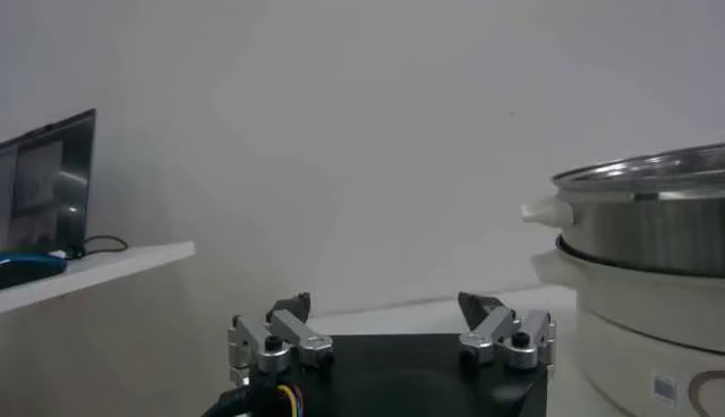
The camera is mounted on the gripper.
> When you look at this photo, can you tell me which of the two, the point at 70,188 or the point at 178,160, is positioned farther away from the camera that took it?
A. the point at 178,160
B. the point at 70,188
A
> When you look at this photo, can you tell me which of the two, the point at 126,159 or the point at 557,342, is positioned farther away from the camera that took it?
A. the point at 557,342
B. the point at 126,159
B
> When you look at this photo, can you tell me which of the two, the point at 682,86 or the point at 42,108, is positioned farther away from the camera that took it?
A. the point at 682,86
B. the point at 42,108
B
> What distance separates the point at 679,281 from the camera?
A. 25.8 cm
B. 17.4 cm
A
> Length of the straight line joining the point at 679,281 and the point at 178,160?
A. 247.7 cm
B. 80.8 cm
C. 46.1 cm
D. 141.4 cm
B
